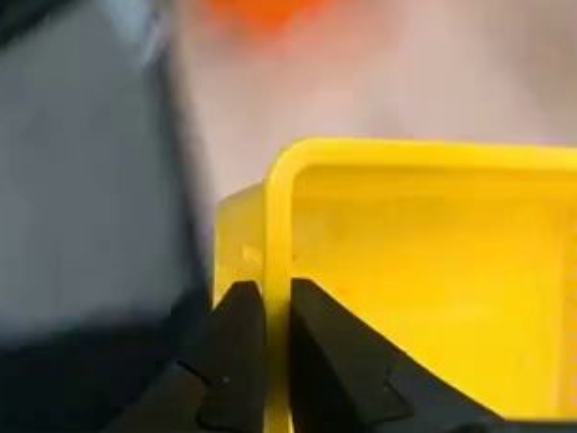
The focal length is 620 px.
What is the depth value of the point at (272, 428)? 9.3 cm
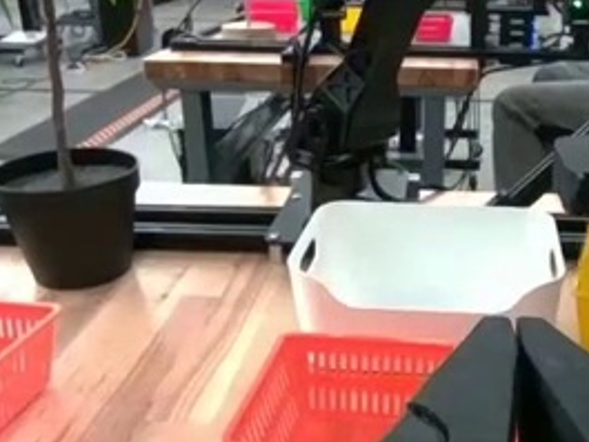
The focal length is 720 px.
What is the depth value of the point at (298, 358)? 47.1 cm
